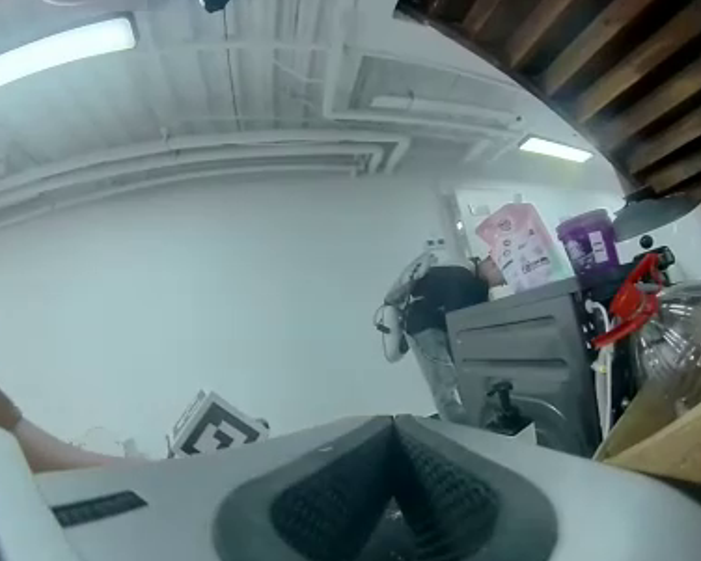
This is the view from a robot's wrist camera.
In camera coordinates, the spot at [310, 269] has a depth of 227.5 cm.
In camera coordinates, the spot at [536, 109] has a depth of 214.2 cm.
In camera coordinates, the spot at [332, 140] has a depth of 203.9 cm.
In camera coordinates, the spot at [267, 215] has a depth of 231.0 cm.
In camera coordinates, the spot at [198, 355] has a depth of 201.4 cm.
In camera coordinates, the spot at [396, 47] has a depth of 139.9 cm.
